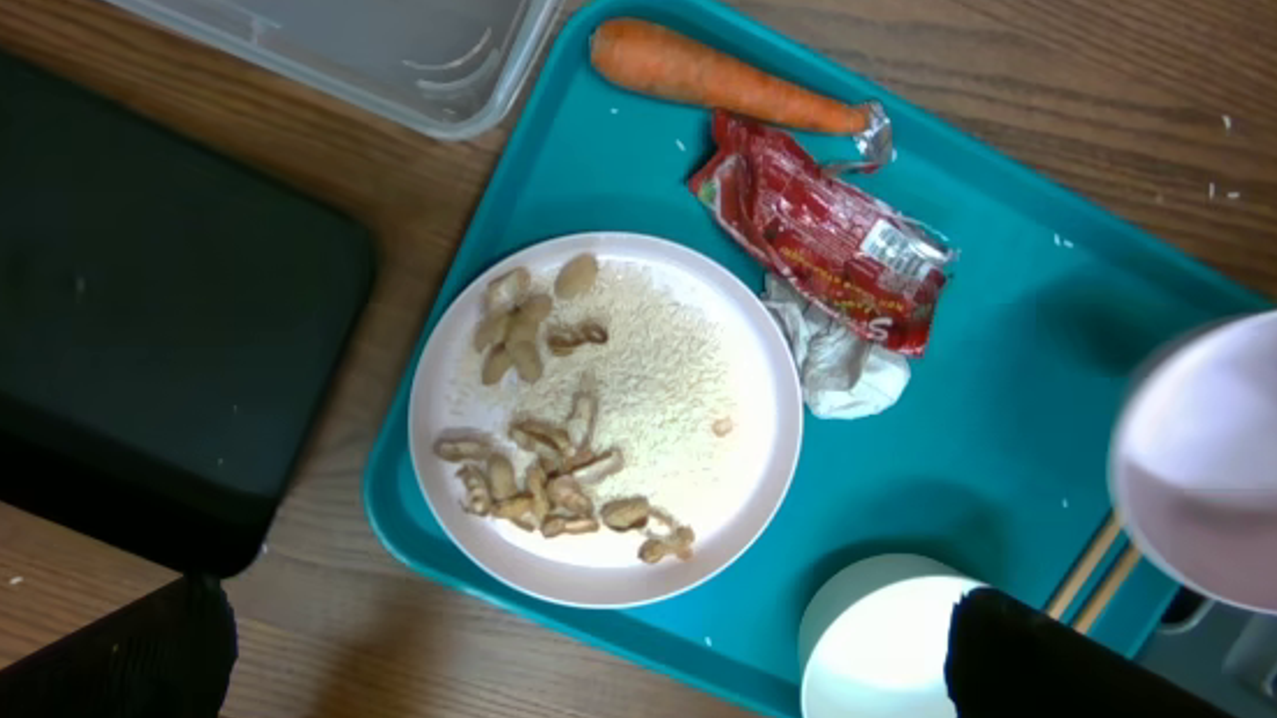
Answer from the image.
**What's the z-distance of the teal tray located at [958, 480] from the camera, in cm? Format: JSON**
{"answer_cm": 39.2}

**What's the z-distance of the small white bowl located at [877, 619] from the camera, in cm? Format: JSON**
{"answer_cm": 39.3}

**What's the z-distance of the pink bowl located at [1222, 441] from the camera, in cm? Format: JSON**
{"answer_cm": 31.3}

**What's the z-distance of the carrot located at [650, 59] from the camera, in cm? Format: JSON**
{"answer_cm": 31.7}

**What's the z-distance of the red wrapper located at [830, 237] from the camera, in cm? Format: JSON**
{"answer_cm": 34.6}

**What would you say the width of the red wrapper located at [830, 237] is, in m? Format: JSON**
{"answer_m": 0.054}

